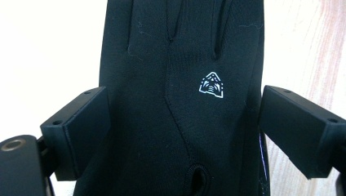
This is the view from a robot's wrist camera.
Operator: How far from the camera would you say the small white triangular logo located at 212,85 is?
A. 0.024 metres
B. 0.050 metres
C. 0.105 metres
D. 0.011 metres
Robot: C.
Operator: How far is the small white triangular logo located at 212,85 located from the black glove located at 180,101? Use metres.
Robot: 0.021 metres
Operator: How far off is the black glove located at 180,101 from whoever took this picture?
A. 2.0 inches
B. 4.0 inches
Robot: B.
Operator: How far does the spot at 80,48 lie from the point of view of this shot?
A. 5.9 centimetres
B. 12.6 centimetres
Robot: B.
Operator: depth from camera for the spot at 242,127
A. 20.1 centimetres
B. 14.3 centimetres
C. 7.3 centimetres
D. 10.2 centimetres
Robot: D.
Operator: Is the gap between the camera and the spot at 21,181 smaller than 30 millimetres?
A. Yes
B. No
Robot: B.
